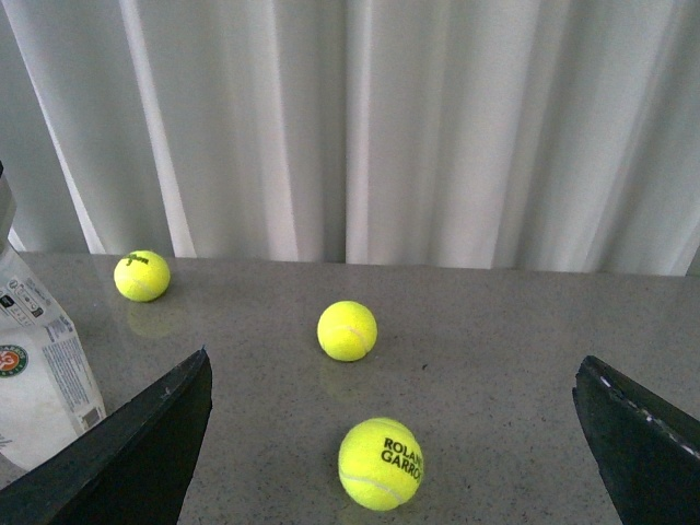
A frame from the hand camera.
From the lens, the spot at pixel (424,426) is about 0.424m away.
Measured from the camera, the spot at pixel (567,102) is 0.577m away.
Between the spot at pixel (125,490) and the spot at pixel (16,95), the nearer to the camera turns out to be the spot at pixel (125,490).
